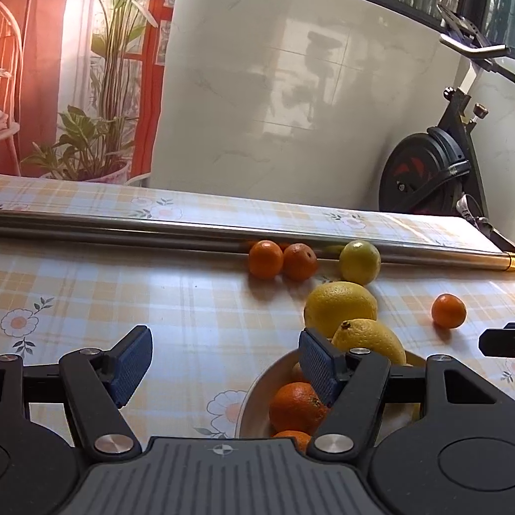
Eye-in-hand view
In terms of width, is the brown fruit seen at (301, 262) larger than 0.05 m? no
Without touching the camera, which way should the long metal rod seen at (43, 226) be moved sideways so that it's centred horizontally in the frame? right
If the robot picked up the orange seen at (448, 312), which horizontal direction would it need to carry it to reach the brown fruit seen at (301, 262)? left
